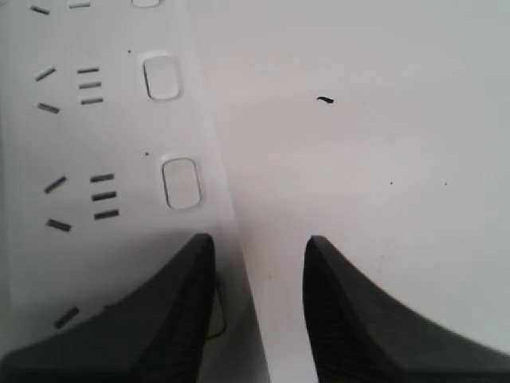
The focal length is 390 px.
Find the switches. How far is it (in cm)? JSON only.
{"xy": [181, 183], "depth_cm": 13.5}
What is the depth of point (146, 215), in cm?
13.0
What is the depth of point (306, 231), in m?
0.167
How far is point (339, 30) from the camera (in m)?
0.199
